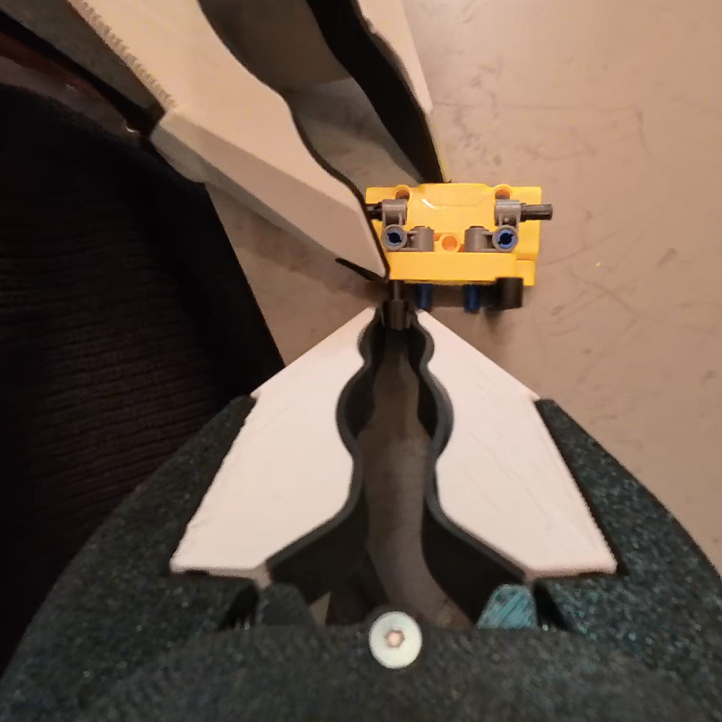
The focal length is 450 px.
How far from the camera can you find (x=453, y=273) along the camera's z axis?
0.129 m

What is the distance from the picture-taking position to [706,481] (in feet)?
0.454

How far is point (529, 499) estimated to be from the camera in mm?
71

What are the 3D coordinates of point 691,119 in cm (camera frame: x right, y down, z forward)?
(10.6, -7.7, 13.2)

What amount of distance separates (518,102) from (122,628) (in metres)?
0.167

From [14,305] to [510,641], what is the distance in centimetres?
18.7

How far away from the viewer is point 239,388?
0.183 metres

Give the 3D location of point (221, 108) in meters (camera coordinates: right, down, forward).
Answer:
(-0.028, -0.052, 0.095)

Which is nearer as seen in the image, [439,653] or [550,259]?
[439,653]

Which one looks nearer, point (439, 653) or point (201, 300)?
point (439, 653)

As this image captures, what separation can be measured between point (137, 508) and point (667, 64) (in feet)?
0.613

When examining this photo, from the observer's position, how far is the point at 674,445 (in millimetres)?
140

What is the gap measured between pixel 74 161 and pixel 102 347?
7.5cm

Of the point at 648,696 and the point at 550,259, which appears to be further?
the point at 550,259

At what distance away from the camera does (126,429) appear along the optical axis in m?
0.179

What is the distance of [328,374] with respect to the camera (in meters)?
0.104

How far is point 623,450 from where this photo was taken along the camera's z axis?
0.470 ft

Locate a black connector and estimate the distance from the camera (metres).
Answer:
(396, 310), 0.139 metres
